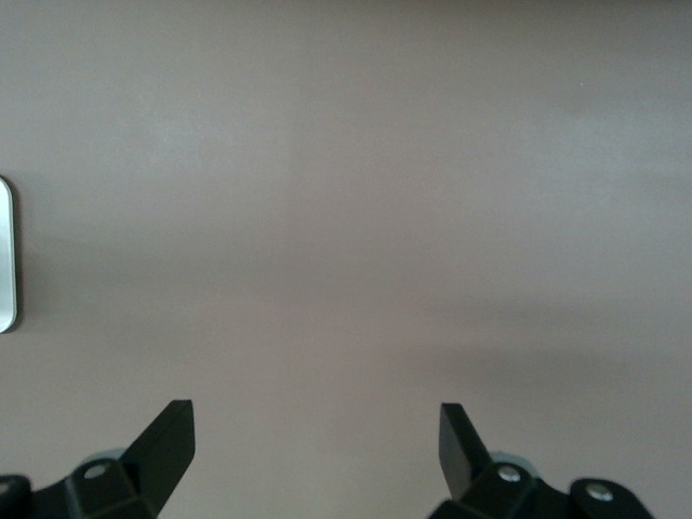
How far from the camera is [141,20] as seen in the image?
0.514m

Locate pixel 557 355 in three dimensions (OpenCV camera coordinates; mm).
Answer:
(286, 129, 570)

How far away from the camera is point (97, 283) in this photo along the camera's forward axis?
0.567 m

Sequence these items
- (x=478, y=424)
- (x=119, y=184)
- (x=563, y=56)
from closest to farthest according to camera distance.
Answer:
1. (x=563, y=56)
2. (x=119, y=184)
3. (x=478, y=424)

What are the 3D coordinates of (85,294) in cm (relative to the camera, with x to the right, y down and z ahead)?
(-36.0, 4.6, 56.9)

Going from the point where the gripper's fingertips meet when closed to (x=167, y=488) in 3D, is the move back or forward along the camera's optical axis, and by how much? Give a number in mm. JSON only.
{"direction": "back", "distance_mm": 36}

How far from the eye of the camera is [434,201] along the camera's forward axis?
0.542 metres

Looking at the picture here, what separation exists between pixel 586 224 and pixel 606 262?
58mm

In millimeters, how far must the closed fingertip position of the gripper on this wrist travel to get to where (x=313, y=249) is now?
399

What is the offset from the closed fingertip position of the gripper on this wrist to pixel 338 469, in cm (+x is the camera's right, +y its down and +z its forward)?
(-0.3, 24.2, 43.8)

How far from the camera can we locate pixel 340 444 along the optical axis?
0.596 meters

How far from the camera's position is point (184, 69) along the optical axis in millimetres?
522

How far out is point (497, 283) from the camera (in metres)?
0.557

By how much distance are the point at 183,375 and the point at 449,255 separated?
40.3cm

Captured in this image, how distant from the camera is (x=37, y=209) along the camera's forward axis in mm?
552

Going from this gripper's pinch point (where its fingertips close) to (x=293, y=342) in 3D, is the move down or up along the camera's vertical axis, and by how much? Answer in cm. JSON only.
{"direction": "down", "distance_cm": 5.1}

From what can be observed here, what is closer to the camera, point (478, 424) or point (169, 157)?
point (169, 157)

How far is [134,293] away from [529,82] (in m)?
0.584

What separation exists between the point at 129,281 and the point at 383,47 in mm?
452

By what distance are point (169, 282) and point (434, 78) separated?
1.431 ft

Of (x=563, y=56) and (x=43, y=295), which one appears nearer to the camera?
(x=563, y=56)

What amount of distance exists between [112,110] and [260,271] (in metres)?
0.278

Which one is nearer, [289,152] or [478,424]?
[289,152]

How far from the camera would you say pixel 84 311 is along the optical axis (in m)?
0.573

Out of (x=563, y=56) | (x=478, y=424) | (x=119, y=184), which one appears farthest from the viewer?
(x=478, y=424)

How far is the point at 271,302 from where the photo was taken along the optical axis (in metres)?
0.566

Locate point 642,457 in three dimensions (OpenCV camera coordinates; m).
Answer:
(0.419, 0.280, 0.590)
